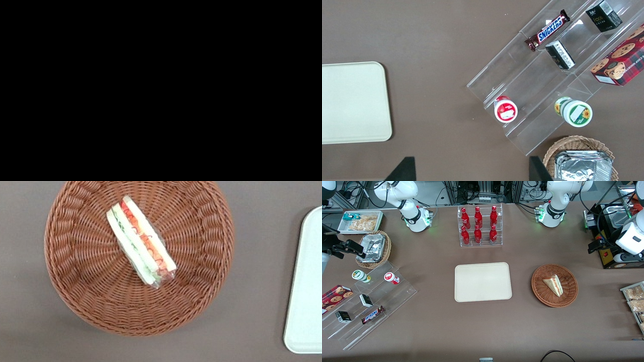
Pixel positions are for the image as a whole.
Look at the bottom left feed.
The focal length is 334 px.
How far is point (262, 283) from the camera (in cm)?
58.6
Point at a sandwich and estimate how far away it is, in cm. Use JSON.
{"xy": [141, 243], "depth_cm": 47.0}
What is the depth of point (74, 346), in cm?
62.5
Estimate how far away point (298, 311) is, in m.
0.597
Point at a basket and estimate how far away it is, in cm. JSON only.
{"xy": [85, 291], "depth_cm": 57.1}
